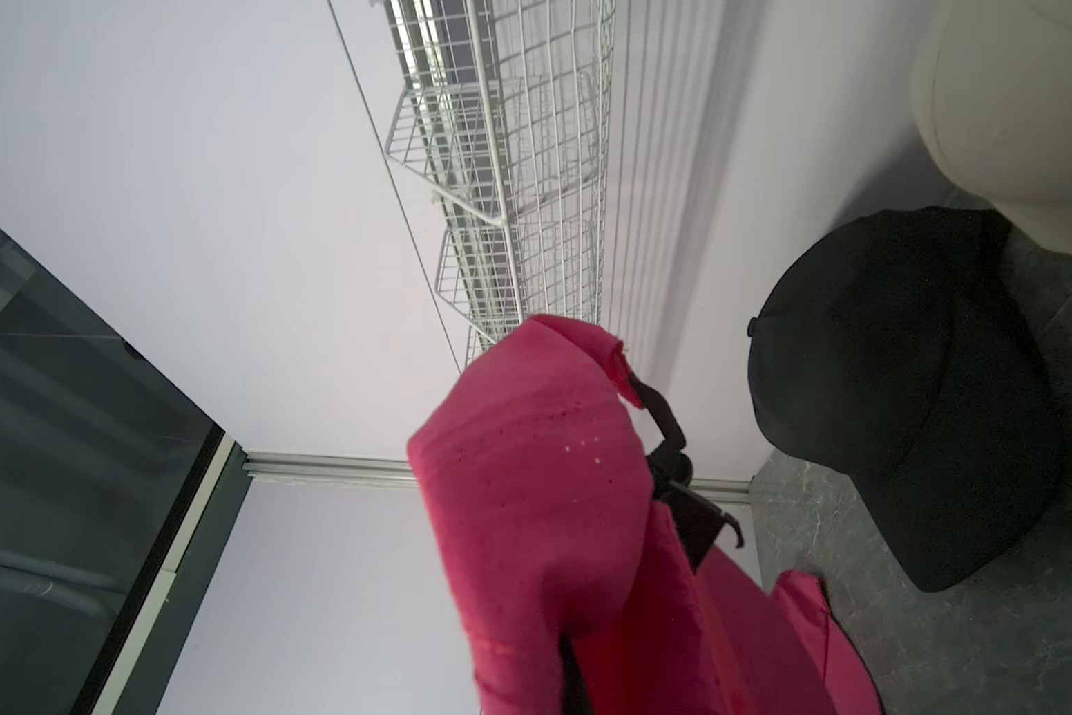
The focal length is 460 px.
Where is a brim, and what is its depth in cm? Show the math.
Location: (968, 491)
Opposite edges: (904, 571), (1027, 353)
Size in the image = √((1027 - 904)² + (571 - 353)²) = 250 px
Physical size ≈ 15.8 cm
Distance = focal length × physical size / size in the image = 460 × 15.8 / 250 = 29.1 cm
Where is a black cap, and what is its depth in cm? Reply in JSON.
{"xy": [899, 384], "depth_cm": 29.9}
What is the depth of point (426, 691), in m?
0.703
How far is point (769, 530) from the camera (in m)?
0.652
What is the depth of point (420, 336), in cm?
57.2
